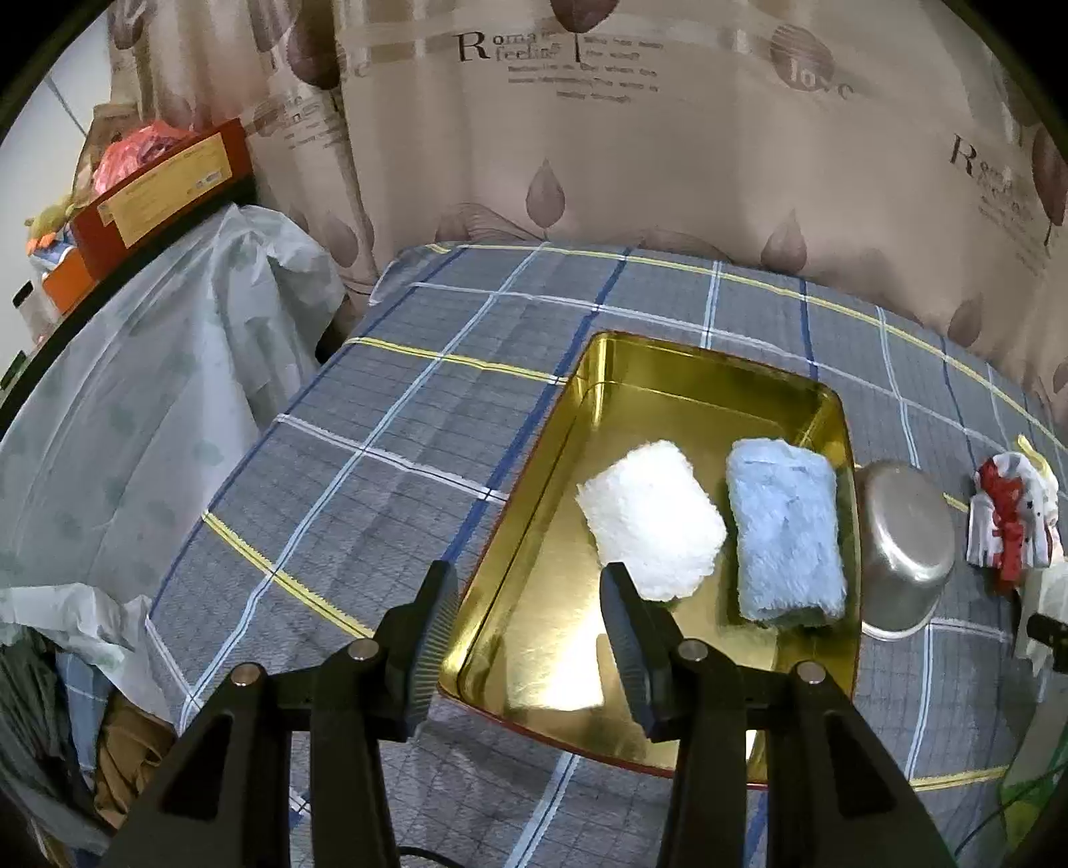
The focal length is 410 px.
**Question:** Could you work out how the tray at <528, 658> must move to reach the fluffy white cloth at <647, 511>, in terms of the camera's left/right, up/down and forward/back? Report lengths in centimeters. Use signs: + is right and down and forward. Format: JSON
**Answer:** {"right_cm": 5.5, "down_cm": -7.4, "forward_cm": -0.4}

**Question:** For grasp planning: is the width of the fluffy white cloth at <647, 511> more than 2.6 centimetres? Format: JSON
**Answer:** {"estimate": true}

